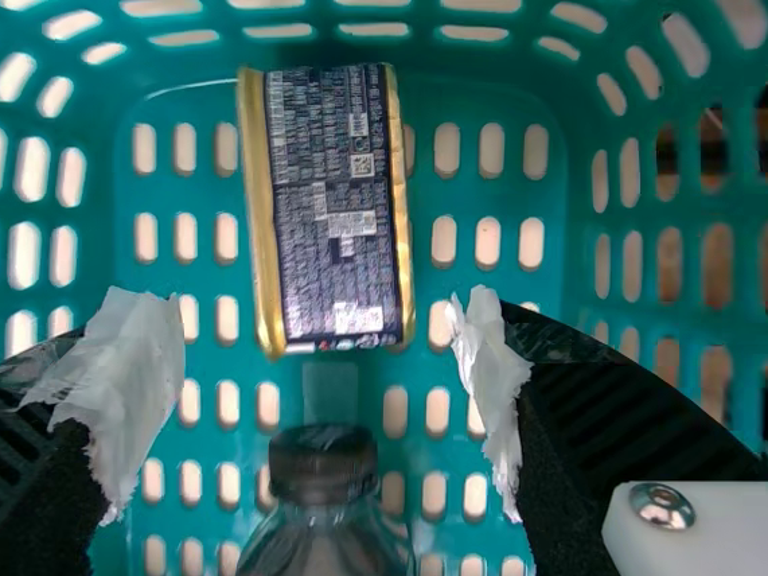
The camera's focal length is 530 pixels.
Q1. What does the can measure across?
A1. approx. 5.2 centimetres

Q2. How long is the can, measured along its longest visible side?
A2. approx. 9.2 centimetres

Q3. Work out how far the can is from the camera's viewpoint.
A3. approx. 17.3 centimetres

